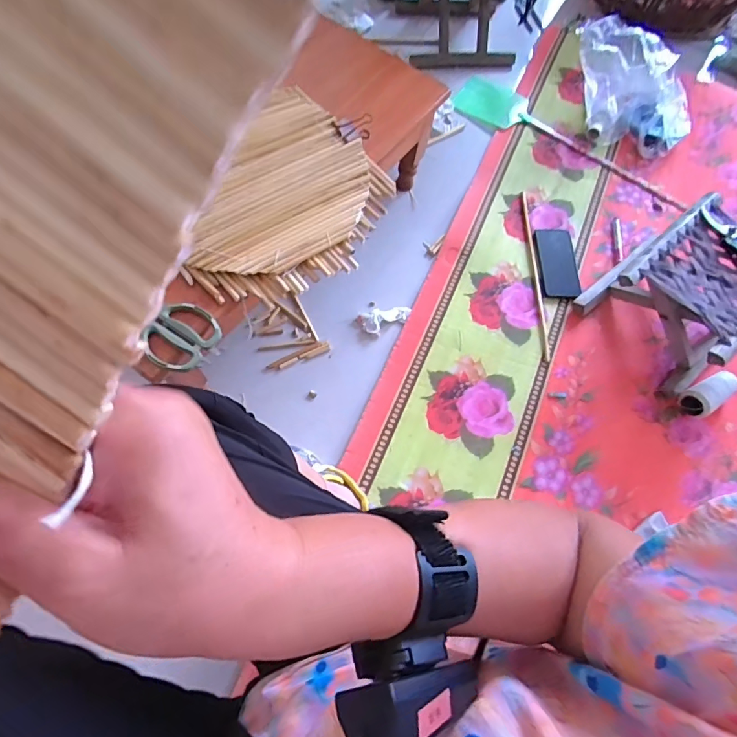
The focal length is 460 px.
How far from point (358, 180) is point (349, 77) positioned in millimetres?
283

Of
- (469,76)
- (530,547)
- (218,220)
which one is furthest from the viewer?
(469,76)

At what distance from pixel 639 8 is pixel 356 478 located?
4.445 feet

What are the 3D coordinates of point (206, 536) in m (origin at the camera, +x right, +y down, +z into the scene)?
(-0.049, 0.050, 0.139)

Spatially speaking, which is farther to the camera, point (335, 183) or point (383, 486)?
point (383, 486)

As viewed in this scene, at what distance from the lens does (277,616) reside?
156mm

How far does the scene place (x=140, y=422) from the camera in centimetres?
13.7

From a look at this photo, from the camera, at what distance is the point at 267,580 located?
0.510 feet

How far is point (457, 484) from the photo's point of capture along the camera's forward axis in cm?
77.3

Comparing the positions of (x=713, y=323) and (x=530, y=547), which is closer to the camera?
(x=530, y=547)

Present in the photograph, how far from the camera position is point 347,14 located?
3.829ft

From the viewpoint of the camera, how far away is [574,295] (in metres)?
0.91

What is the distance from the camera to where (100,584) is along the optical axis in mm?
123

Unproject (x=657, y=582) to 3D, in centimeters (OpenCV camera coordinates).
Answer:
(13.2, 9.8, 21.0)

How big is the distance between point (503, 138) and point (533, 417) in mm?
642

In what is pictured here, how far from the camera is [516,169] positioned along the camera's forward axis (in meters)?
1.01

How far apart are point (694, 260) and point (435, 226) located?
0.47 metres

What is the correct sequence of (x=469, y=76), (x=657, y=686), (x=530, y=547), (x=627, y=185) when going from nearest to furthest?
(x=657, y=686) < (x=530, y=547) < (x=627, y=185) < (x=469, y=76)

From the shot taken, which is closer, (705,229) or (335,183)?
(335,183)

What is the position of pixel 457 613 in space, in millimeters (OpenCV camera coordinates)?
(40, 109, 205)

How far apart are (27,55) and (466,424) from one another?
3.401ft

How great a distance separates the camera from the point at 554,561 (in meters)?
0.25

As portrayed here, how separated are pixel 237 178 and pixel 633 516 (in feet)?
2.74
